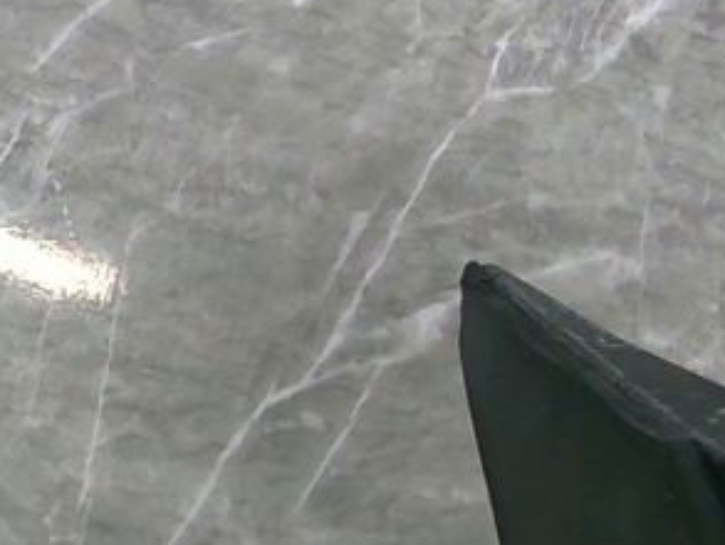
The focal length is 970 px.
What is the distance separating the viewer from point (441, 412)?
0.361m

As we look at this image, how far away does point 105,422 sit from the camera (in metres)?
0.324

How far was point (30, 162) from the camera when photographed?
32.7 centimetres

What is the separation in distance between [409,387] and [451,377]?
0.054ft

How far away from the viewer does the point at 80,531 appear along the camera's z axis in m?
0.317

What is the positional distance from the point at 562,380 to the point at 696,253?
31.2 centimetres

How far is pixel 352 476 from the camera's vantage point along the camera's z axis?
1.140 feet

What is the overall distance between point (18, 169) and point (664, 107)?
258 mm

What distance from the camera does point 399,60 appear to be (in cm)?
37.6

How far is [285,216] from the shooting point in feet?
1.159

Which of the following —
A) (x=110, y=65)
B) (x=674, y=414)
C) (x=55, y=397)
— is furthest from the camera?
(x=110, y=65)

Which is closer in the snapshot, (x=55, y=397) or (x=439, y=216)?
(x=55, y=397)

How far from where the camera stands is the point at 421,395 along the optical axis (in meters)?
0.359

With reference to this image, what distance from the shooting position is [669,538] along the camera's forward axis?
0.087m

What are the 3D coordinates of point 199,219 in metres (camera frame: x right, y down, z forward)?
(-0.059, -0.019, 0.343)

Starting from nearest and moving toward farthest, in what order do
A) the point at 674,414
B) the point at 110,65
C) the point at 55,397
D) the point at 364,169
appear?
1. the point at 674,414
2. the point at 55,397
3. the point at 110,65
4. the point at 364,169

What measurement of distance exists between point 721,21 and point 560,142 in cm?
9.8

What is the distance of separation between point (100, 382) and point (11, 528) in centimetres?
5.4

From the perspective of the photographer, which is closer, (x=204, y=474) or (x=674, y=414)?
(x=674, y=414)

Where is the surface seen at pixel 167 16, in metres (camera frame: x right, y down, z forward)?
(-0.073, -0.096, 0.350)

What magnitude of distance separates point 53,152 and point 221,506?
135 mm

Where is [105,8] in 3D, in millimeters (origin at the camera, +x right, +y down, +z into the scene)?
(-95, -97, 343)

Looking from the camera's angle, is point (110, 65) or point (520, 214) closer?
point (110, 65)
